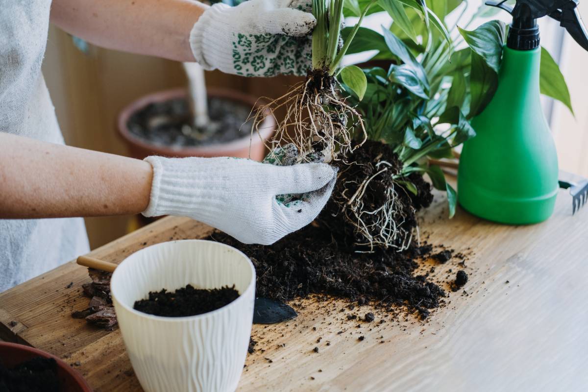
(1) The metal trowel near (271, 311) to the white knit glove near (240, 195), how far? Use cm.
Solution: About 13.5 cm.
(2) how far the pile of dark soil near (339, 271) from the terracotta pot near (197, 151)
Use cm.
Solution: approx 64.1 cm
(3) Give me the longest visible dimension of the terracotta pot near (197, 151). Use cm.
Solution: About 29.2 cm, I think.
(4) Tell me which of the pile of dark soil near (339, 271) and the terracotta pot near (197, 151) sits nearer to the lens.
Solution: The nearer one is the pile of dark soil.
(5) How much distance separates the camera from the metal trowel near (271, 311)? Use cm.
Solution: Looks like 85.3 cm.
